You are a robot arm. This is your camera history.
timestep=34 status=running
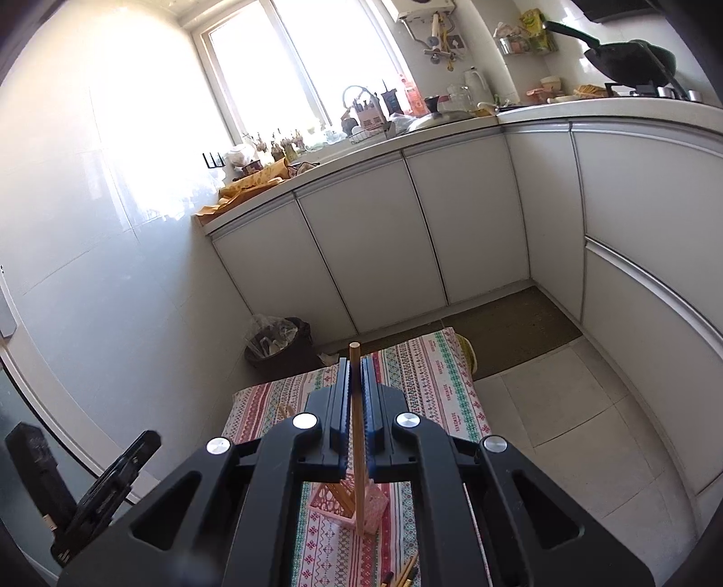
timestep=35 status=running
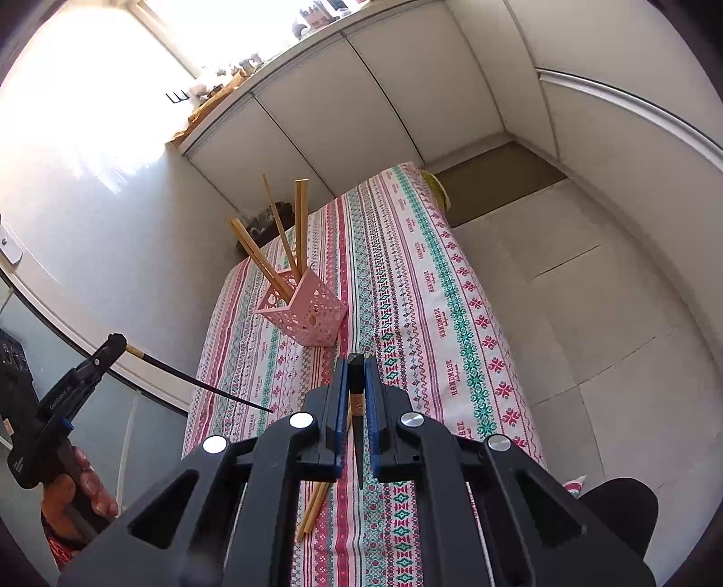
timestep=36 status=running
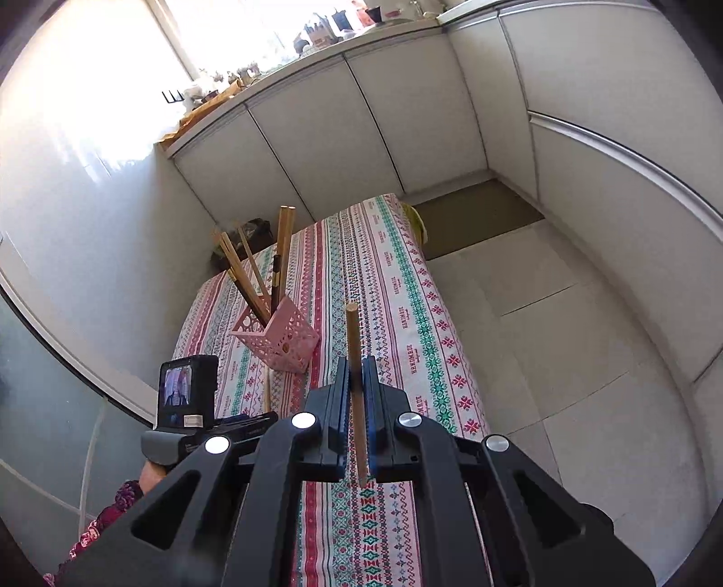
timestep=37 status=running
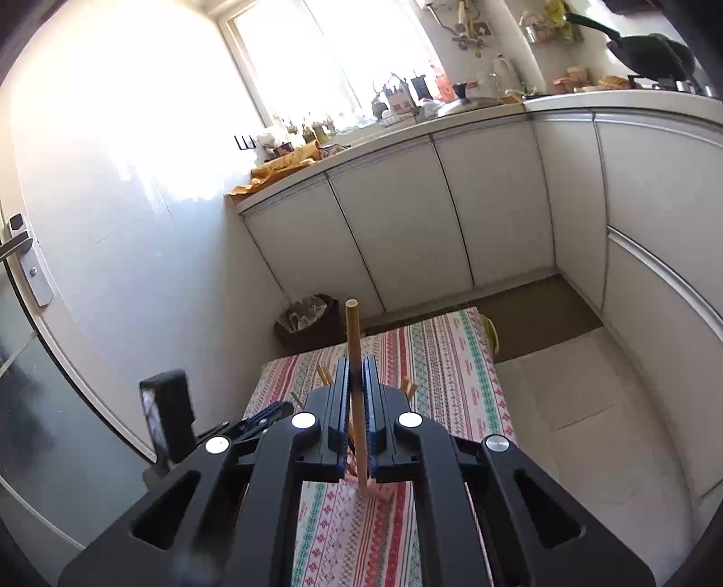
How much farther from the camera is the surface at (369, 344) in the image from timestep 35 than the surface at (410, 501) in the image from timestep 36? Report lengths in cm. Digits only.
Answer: 14.1
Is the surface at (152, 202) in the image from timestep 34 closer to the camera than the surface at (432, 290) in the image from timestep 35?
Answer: no
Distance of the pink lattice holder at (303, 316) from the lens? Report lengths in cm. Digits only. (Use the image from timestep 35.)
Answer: 34.6
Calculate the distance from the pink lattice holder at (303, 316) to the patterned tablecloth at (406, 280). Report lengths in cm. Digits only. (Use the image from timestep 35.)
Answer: 15.0
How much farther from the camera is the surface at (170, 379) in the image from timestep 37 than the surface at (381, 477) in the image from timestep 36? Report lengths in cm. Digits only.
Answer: 10.0
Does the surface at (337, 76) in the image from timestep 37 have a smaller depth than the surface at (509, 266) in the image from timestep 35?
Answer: no
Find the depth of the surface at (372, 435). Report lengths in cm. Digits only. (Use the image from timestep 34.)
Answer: 7.4
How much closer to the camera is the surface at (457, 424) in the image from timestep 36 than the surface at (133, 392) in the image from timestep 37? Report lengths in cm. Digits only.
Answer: 20.5
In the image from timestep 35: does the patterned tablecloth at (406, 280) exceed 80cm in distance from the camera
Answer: no
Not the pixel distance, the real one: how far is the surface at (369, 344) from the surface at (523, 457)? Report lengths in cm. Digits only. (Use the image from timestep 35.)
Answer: 29.5
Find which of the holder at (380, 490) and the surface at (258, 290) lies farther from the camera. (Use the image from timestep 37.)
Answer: surface at (258, 290)
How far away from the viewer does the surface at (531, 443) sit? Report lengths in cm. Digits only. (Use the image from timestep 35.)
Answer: 18.3
